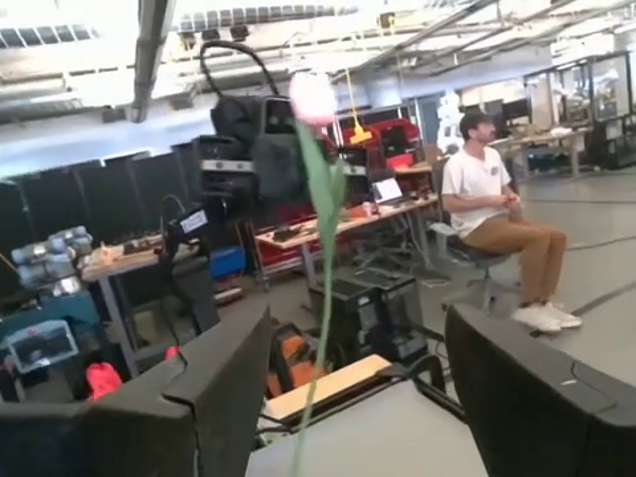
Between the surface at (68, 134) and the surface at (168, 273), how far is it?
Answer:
The 3D distance between the surface at (168, 273) and the surface at (68, 134) comes to 434.3 centimetres.
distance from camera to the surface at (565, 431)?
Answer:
The photo places the surface at (565, 431) at a depth of 6.1 centimetres.
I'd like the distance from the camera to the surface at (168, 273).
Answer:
In this image, the depth of the surface at (168, 273) is roughly 72.0 centimetres.
